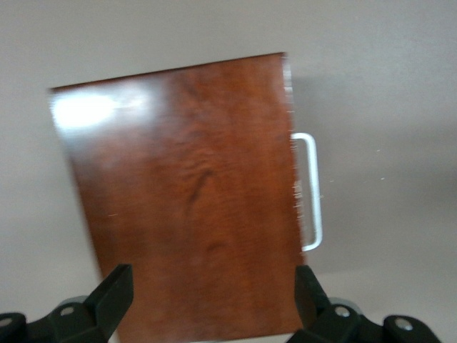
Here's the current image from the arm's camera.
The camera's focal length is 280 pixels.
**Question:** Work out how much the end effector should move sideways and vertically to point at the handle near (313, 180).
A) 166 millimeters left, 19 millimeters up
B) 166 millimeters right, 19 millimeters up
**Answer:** B

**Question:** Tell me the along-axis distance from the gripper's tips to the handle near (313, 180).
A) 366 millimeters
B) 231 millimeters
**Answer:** A

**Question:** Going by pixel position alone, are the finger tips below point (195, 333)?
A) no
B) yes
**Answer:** A

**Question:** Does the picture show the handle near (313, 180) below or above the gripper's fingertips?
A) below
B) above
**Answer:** B

